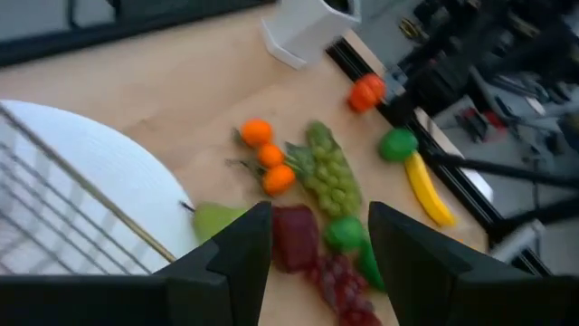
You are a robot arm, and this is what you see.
Which one is more distant from the lens: pixel <314, 74> or pixel <321, 216>?
pixel <314, 74>
Let me know the depth of pixel <295, 141>.
48.5 cm
Judging by depth only, is pixel <82, 286> nearer to the viewer than pixel <507, 261>?
yes
depth from camera for pixel <520, 147>
368.3 cm
Find the distance between pixel <546, 63> and the camera.
33.9 cm
